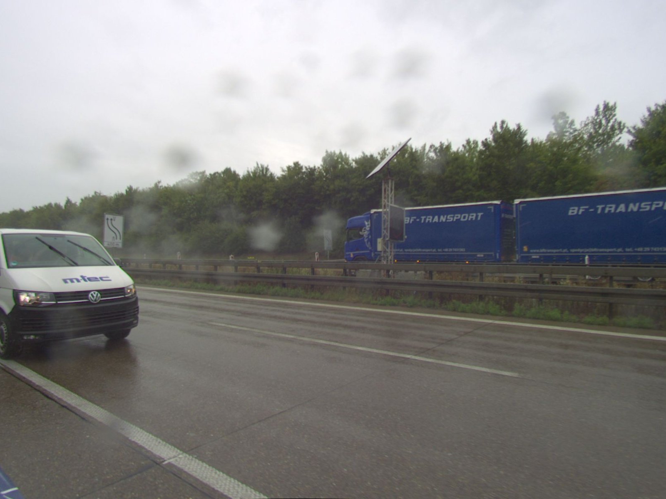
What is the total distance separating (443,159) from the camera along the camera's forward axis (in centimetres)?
3795

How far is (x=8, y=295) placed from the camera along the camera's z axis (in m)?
6.29

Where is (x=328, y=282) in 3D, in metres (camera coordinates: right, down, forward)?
(-0.16, 1.00, 13.11)

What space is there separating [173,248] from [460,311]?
57.7m

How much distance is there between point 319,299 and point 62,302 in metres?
7.21

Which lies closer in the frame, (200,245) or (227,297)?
(227,297)

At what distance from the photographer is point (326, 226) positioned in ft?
134

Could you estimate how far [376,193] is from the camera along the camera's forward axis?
44.0m

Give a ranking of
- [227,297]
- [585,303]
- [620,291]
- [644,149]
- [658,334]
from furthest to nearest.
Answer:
[644,149]
[227,297]
[585,303]
[620,291]
[658,334]

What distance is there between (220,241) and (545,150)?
38.0m

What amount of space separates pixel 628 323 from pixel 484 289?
9.21ft

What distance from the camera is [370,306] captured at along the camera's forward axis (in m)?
11.6

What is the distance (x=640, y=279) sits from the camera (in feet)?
36.5

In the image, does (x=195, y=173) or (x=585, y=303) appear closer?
(x=585, y=303)

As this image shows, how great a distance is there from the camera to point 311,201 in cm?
4976

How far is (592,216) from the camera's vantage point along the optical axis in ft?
64.9

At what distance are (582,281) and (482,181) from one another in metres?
29.2

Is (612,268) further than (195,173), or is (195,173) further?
(195,173)

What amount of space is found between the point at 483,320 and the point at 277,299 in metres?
6.82

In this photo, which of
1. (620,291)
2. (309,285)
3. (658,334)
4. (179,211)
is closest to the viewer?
(658,334)

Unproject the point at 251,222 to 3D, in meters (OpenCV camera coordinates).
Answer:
(-11.60, -3.78, 58.07)

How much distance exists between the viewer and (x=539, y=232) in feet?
69.6

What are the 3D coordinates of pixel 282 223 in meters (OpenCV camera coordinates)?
(-6.19, -3.15, 50.28)
